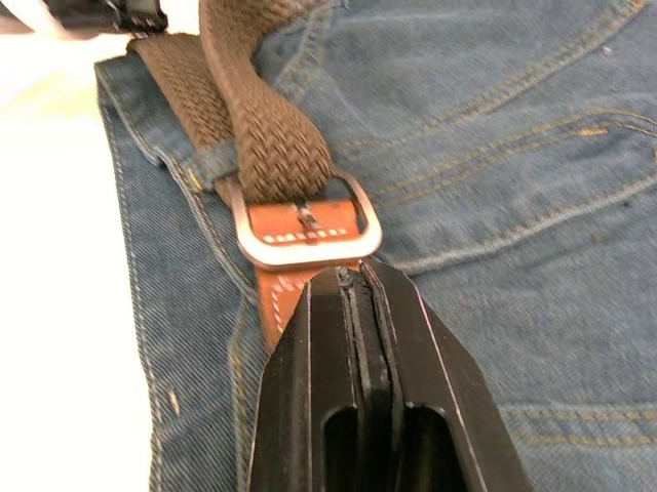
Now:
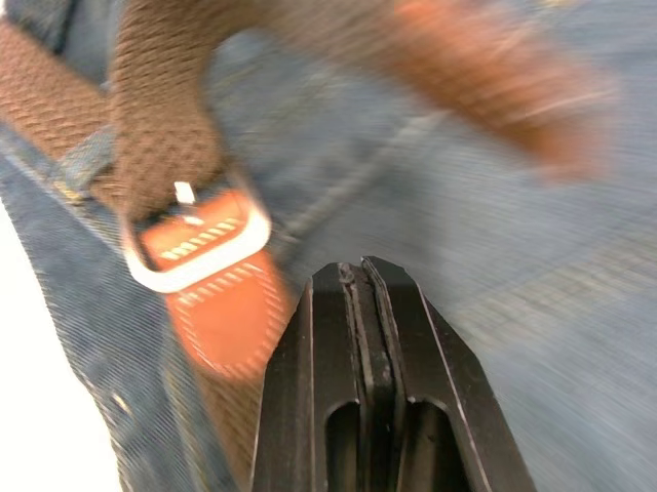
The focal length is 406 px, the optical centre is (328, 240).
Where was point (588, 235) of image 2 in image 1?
out of view
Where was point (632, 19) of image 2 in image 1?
out of view
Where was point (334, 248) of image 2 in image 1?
hidden
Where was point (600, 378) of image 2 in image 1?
out of view
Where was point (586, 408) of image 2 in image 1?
out of view
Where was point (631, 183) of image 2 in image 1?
out of view
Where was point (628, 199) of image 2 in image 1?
out of view
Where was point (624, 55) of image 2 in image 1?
out of view
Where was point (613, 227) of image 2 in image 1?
out of view
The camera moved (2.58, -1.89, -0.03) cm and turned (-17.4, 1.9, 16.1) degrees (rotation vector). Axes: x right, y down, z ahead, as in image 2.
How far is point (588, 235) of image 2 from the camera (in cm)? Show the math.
In image 1: out of view, so can't triangulate
Estimated depth ≈ 11.2 cm
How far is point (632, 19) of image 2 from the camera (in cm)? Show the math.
In image 1: out of view, so can't triangulate
Estimated depth ≈ 12.2 cm
